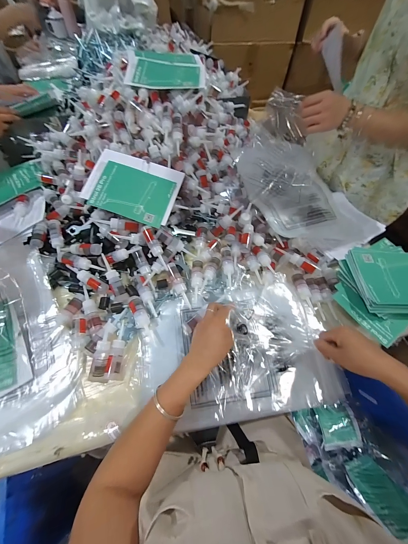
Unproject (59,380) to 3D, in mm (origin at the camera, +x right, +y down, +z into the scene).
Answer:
(-271, 203, 410)

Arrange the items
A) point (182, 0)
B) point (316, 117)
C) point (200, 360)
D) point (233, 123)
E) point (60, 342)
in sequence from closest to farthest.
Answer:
point (200, 360)
point (60, 342)
point (316, 117)
point (233, 123)
point (182, 0)

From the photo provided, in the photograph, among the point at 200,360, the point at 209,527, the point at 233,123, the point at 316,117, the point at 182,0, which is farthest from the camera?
the point at 182,0

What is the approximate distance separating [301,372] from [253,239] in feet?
1.005

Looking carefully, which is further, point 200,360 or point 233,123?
point 233,123

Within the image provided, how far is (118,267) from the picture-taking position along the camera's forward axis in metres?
0.518

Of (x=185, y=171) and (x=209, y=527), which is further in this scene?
(x=185, y=171)

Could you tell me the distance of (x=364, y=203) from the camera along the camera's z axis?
0.665m

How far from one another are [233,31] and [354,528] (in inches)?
71.63

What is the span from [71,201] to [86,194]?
0.077 m

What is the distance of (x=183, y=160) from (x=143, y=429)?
0.574 meters

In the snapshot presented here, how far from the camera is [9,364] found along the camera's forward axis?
406 millimetres

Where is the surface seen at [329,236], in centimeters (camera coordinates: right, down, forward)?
(31.9, -9.1, 55.8)

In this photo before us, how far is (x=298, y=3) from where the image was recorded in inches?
45.71

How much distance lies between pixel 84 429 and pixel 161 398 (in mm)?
157

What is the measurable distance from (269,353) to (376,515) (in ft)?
2.193

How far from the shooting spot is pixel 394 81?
47.9 cm

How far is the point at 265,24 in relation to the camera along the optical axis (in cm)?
119.5

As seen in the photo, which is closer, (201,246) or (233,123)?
(201,246)

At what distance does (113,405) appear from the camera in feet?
1.300

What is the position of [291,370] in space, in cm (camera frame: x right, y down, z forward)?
(17.2, 19.5, 43.0)

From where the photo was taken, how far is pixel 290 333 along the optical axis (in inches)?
17.99

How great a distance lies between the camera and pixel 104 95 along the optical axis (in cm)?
59.9
